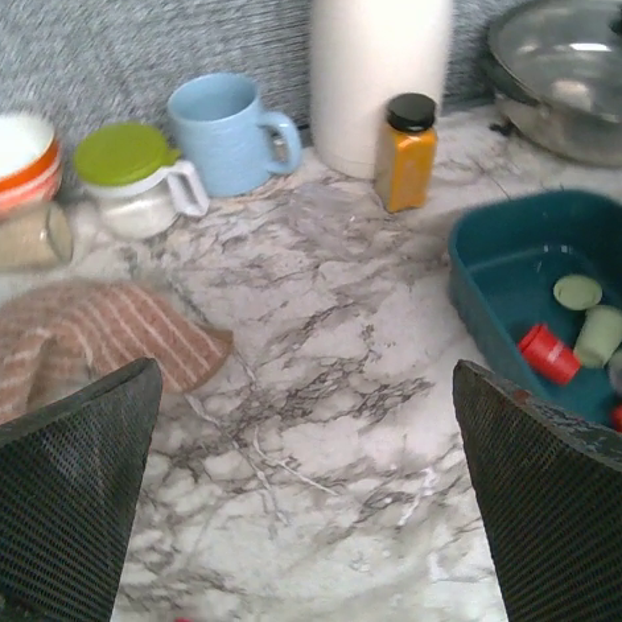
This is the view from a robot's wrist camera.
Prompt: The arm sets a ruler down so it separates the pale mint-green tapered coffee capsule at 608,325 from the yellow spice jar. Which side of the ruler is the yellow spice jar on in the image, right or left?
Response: left

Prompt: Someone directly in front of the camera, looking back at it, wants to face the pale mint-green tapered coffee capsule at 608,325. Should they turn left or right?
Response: left

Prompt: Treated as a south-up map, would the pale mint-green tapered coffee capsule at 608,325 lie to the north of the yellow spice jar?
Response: yes

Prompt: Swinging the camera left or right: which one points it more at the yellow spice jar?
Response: right

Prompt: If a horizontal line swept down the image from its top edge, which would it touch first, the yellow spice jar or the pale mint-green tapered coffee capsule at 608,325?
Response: the yellow spice jar

